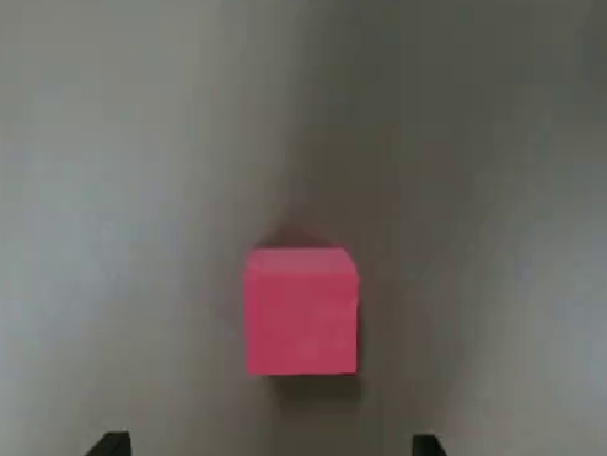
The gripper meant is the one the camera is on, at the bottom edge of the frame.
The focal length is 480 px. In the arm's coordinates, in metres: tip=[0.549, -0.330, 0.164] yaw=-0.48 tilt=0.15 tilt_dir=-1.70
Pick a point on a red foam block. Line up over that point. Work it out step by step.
Red foam block: pixel (300, 311)
Spot straight below the gripper: (277, 332)
Error right in the picture: about 0.012 m
Error up in the picture: about 0.012 m
Picture right, in the arm's axes = (cos(yaw), sin(yaw)) = (cos(-0.48), sin(-0.48)) = (0.887, -0.462)
Picture up, in the arm's axes = (-sin(yaw), cos(yaw)) = (0.462, 0.887)
Move = error right * picture right + error up * picture up = 0.012 * (0.887, -0.462) + 0.012 * (0.462, 0.887) = (0.016, 0.005) m
Goal = tip + move = (0.549, -0.330) + (0.016, 0.005) = (0.565, -0.325) m
Length of the move = sqrt(0.016^2 + 0.005^2) = 0.017 m
Lined up before moving (within 0.02 m)? 0.017 < 0.02, so yes
